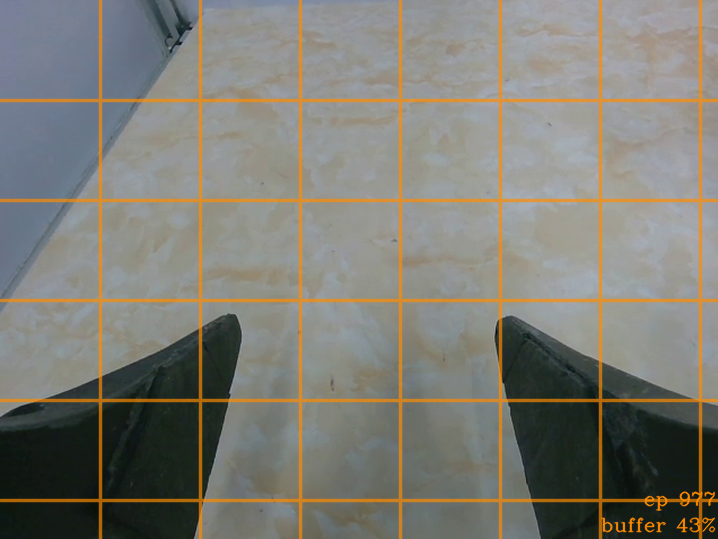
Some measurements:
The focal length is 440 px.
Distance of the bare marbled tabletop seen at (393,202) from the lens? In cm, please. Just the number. 28
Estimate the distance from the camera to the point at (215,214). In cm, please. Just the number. 29
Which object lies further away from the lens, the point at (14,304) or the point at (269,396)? point at (14,304)
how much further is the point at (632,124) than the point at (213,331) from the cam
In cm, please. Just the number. 16
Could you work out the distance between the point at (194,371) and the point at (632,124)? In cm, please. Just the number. 31
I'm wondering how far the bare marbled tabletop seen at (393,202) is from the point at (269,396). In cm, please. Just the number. 14
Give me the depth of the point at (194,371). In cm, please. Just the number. 11
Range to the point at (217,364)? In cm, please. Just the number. 13
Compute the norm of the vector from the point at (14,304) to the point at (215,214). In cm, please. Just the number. 13
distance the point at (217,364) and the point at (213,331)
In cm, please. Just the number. 1
